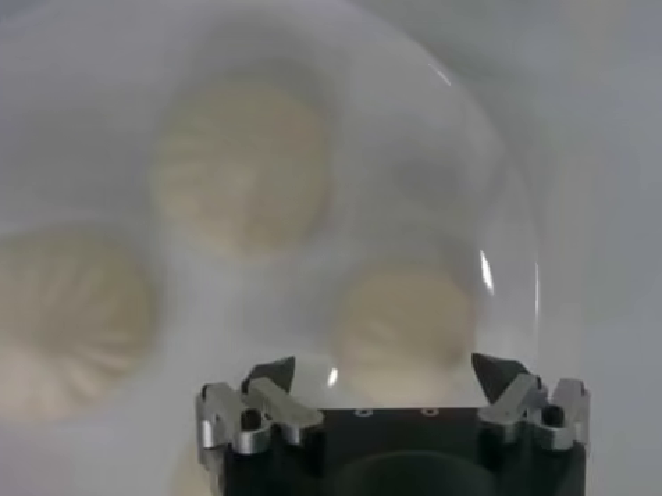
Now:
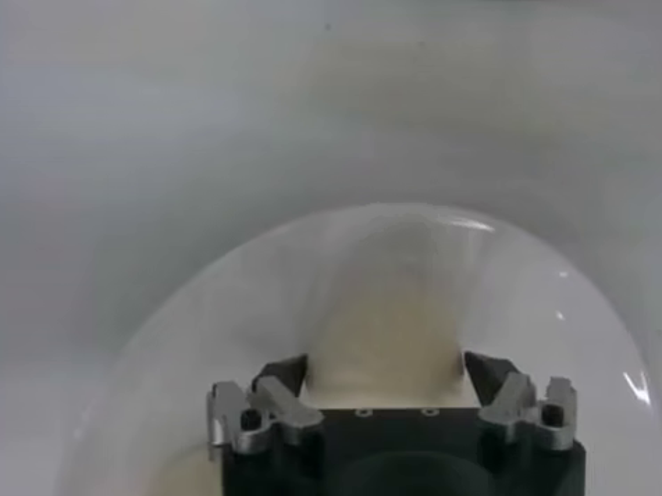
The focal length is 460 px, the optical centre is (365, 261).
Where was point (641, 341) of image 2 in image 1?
[526, 179]
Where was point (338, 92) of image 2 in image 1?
out of view
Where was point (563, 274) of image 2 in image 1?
[445, 92]
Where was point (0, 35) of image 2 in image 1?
out of view
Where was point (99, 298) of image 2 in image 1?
out of view
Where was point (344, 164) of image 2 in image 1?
out of view
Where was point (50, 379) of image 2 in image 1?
out of view
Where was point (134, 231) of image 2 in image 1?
out of view
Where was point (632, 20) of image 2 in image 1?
out of view
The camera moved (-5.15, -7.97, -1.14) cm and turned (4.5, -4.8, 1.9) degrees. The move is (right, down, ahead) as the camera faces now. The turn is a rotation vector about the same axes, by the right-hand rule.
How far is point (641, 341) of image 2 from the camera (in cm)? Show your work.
Match in image 1: (526, 179)
Lens distortion: small
Corrected for the turn = (526, 179) rotated by (-4.5, 4.8, -1.9) degrees = (566, 208)
Disparity in y = 208 - 341 = -133 px
Pixels from centre = 208 - 261 = -53 px
Depth = (focal length * move down - pixels from centre * move ahead) / disparity = (460 * (-7.97) - (-53) * (-1.14)) / (-133) = (-3666.2 - 60.42) / (-133) = -3726.62 / (-133) = 28.0 cm
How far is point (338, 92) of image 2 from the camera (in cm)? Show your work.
Match in image 1: out of view, so can't triangulate
Depth by eye ≈ 23.6 cm
